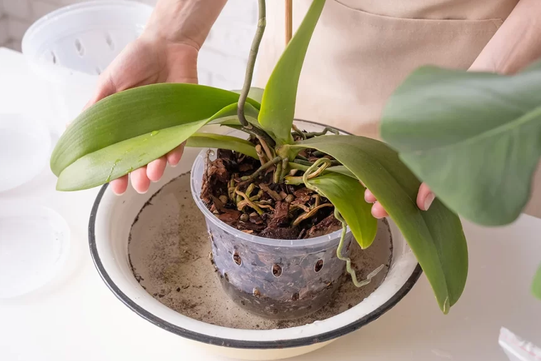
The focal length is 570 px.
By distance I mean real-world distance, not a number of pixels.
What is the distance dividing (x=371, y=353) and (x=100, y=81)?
0.42 meters

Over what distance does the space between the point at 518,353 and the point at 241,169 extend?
35 centimetres

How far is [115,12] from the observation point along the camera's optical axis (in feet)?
3.55

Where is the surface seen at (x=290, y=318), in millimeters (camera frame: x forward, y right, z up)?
(611, 21, -146)

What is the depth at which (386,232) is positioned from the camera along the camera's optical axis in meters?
0.68

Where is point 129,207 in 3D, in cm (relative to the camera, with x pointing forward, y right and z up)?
(68, -17, -3)

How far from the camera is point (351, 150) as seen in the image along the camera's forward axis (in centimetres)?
49

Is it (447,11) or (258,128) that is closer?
(258,128)

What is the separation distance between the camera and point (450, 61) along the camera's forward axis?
779mm

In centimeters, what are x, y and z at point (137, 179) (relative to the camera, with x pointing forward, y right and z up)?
(56, -13, 0)

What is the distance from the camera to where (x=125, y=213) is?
0.67 metres

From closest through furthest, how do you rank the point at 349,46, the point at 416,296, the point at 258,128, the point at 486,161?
the point at 486,161
the point at 258,128
the point at 416,296
the point at 349,46

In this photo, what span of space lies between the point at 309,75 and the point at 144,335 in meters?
0.47

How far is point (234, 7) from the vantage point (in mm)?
1573

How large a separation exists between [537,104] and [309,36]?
0.19m

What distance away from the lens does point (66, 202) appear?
0.78 meters

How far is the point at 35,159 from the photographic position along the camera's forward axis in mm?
828

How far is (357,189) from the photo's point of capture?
1.67 feet

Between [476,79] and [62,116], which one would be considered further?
[62,116]

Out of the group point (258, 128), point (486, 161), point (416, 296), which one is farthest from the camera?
point (416, 296)

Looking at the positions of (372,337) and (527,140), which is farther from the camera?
(372,337)

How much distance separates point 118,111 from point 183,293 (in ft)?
0.73

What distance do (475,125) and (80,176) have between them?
1.12ft
